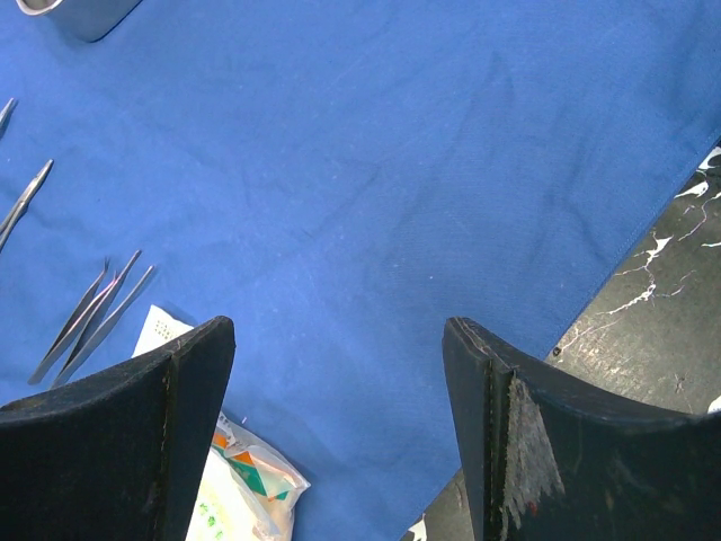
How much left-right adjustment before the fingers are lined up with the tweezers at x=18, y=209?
27.7 centimeters to the left
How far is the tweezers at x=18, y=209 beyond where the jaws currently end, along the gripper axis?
20.0 centimeters
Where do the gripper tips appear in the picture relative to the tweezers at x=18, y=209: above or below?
below
